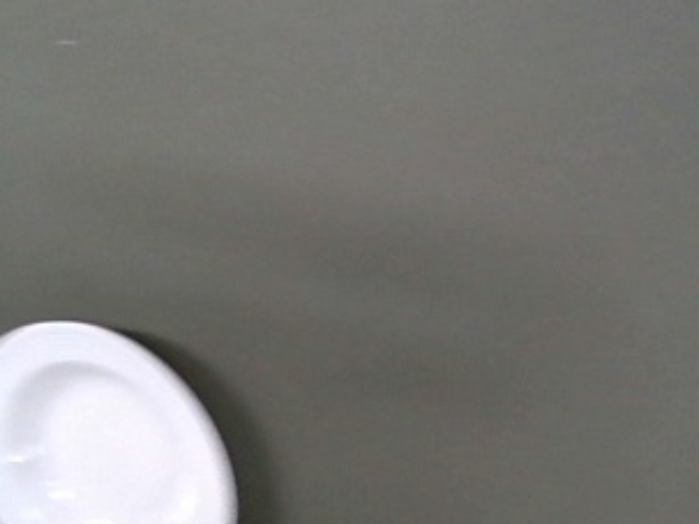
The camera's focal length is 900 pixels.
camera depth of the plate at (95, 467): 654 millimetres
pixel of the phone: Not found
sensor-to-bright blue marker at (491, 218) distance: Not found
